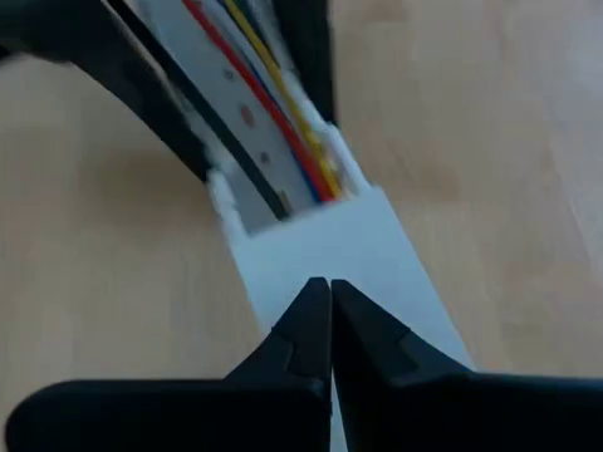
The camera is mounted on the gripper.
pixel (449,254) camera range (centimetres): 18
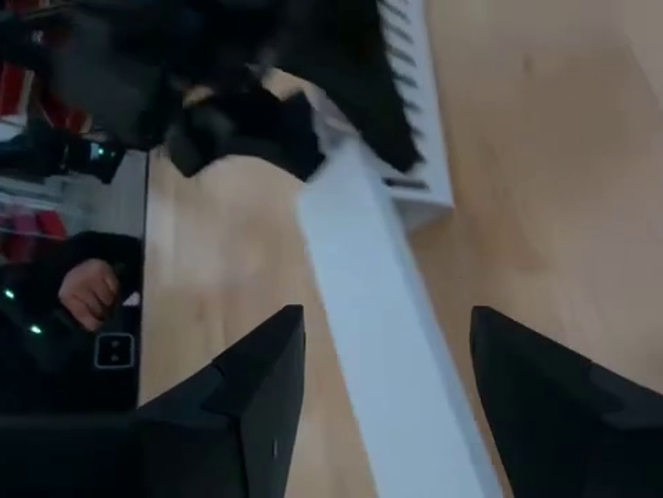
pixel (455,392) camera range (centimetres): 16
